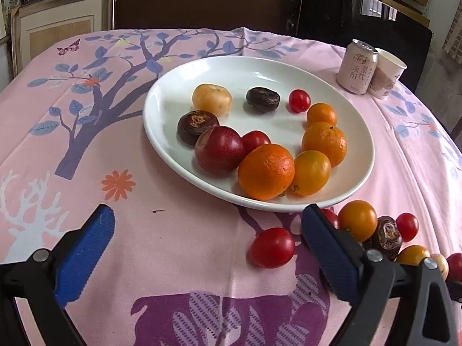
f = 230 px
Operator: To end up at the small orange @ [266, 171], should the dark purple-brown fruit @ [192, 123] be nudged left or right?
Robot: right
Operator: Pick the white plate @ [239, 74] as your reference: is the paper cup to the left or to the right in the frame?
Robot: right
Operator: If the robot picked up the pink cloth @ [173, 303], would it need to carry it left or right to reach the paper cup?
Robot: right
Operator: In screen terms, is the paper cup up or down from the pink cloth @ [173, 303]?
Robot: up
